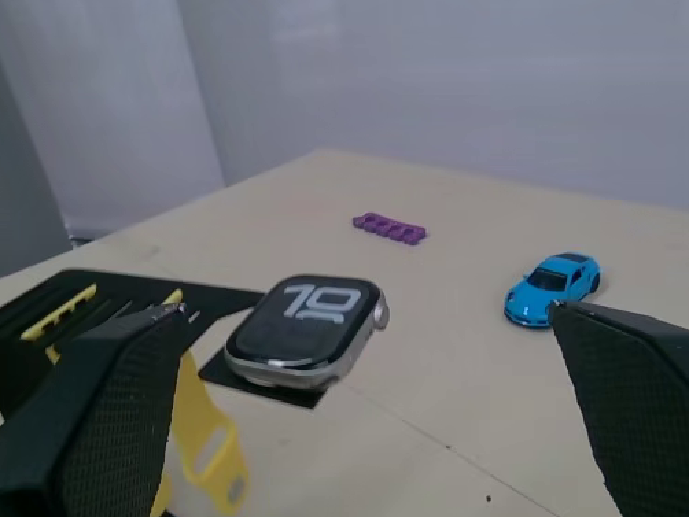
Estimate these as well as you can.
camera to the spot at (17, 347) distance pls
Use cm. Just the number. 17.1
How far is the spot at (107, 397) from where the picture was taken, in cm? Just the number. 6.6
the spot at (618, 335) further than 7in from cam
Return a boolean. false
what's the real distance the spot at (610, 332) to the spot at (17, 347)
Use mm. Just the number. 171
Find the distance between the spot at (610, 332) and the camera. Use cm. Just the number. 8.6
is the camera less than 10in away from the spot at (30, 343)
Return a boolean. true
